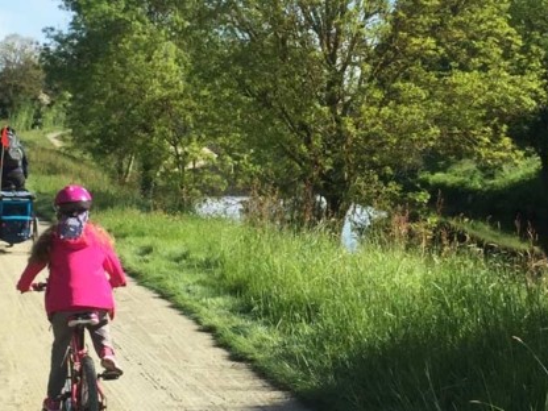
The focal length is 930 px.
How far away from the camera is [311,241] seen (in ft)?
37.6

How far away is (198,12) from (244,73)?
68.5 inches

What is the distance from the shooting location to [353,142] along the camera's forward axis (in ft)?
60.1

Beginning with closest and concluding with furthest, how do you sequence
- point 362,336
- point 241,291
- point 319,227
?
point 362,336, point 241,291, point 319,227

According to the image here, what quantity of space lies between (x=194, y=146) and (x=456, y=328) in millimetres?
18498

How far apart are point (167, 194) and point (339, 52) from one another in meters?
7.63

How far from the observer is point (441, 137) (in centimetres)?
1854

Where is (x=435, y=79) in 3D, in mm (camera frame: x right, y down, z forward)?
(3203, -2497, 18237)

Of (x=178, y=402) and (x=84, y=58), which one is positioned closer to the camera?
(x=178, y=402)

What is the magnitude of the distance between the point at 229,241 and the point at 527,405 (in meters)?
7.76

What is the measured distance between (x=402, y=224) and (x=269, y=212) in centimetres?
241

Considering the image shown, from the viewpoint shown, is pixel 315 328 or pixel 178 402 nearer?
pixel 178 402

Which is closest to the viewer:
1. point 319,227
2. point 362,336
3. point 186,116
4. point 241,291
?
point 362,336

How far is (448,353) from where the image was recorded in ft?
19.0

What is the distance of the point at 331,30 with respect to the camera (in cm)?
1851

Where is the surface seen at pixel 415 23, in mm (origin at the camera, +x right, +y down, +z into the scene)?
(2750, -3541, 17863)

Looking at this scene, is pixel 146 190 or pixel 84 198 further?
pixel 146 190

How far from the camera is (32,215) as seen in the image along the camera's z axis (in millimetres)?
13663

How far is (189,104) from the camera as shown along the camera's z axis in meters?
23.9

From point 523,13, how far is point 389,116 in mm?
19242

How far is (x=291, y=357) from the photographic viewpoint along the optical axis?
7.09 metres

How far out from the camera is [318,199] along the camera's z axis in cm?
1714

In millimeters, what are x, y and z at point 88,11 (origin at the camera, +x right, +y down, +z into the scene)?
(-6353, -6705, 32579)
